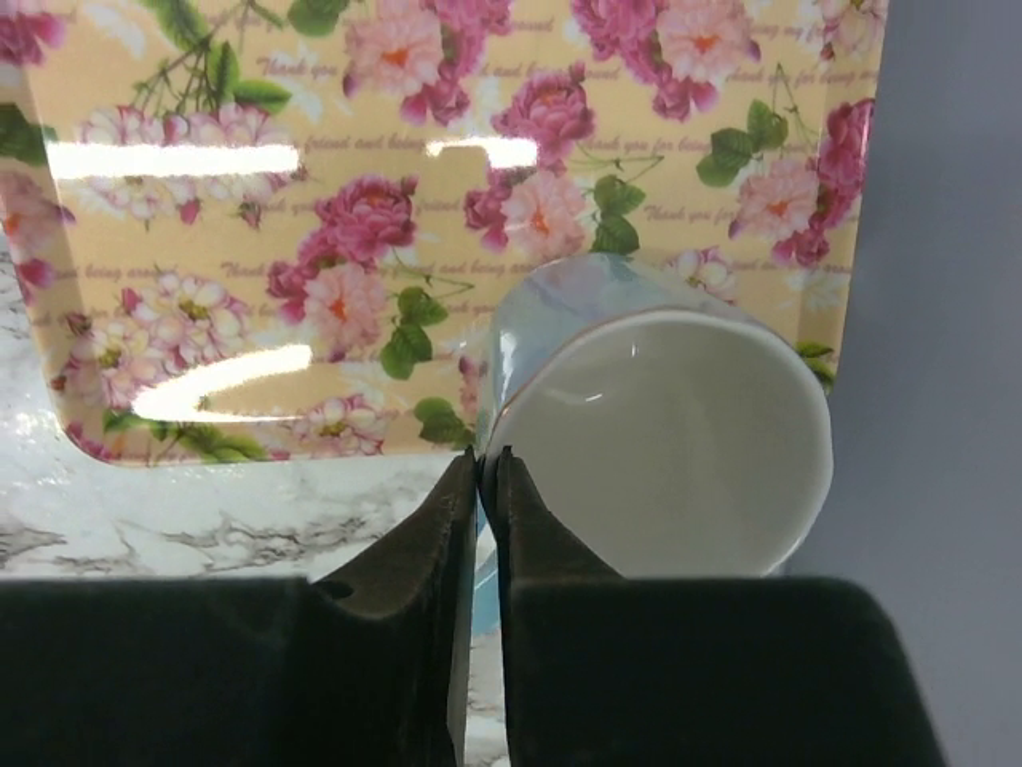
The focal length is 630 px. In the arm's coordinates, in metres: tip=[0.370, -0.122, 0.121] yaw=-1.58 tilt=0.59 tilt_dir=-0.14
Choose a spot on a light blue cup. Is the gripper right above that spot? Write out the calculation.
Light blue cup: at (665, 422)
Where the gripper would land: (476, 365)
Error right in the image ≈ 0.060 m
Error up in the image ≈ -0.009 m
Image right, in the arm's axes = (cos(yaw), sin(yaw)) = (cos(-1.58), sin(-1.58)) = (-0.009, -1.000)
Image up, in the arm's axes = (-sin(yaw), cos(yaw)) = (1.000, -0.009)
Move = error right × image right + error up × image up = 0.060 × (-0.009, -1.000) + (-0.009) × (1.000, -0.009) = (-0.010, -0.060) m
New position = tip + move = (0.370, -0.122) + (-0.010, -0.060) = (0.360, -0.182) m
Length of the move = √((-0.010)² + (-0.060)²) = 0.061 m
Lined up (within 0.02 m)? 0.061 ≥ 0.02, so no
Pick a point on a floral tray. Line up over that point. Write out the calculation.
Floral tray: at (275, 206)
Where the gripper would land: (476, 365)
Error right in the image ≈ -0.070 m
Error up in the image ≈ 0.060 m
Image right, in the arm's axes = (cos(yaw), sin(yaw)) = (cos(-1.58), sin(-1.58)) = (-0.009, -1.000)
Image up, in the arm's axes = (-sin(yaw), cos(yaw)) = (1.000, -0.009)
Move = error right × image right + error up × image up = -0.070 × (-0.009, -1.000) + 0.060 × (1.000, -0.009) = (0.061, 0.069) m
New position = tip + move = (0.370, -0.122) + (0.061, 0.069) = (0.431, -0.053) m
Length of the move = √(0.061² + 0.069²) = 0.092 m
Lined up already (within 0.02 m)? 0.092 ≥ 0.02, so no
